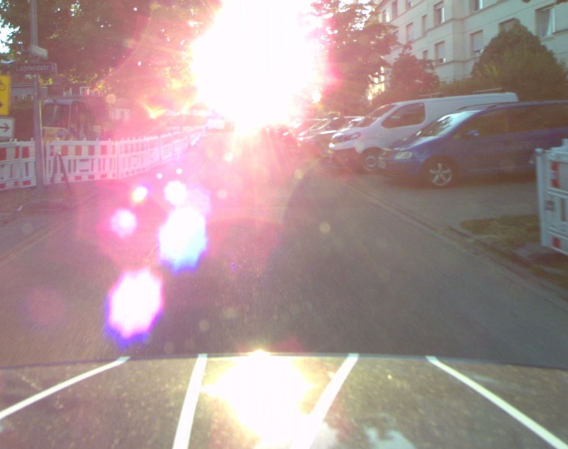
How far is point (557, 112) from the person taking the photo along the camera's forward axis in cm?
968

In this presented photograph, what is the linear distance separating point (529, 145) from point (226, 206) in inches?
236

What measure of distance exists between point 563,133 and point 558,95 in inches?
455

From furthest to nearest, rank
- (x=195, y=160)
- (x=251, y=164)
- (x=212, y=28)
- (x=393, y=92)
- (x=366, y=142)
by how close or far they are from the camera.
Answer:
(x=393, y=92), (x=212, y=28), (x=195, y=160), (x=251, y=164), (x=366, y=142)

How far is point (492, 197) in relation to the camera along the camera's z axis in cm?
892

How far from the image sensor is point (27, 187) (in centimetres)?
875

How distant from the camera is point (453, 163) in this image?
31.4ft

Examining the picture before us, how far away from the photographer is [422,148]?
9479 millimetres

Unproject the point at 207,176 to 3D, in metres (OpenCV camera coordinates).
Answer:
(-2.33, -1.40, 13.08)

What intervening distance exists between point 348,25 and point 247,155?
7339mm

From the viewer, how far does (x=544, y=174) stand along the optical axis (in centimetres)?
489

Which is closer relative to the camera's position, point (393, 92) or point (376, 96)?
point (393, 92)

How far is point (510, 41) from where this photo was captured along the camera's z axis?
21018 mm

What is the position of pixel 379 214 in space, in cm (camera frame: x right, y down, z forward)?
(152, -22, 805)

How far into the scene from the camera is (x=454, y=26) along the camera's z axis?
3218 centimetres

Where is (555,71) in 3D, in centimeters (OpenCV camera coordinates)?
(1025, -601, 1856)

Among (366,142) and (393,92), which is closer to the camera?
(366,142)

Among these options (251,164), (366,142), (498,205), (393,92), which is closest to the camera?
(498,205)

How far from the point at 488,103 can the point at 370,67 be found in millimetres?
6000

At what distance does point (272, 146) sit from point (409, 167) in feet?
54.2

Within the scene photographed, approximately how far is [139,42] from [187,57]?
5.06 metres

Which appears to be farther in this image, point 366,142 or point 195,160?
point 195,160

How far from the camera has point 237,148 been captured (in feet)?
76.0
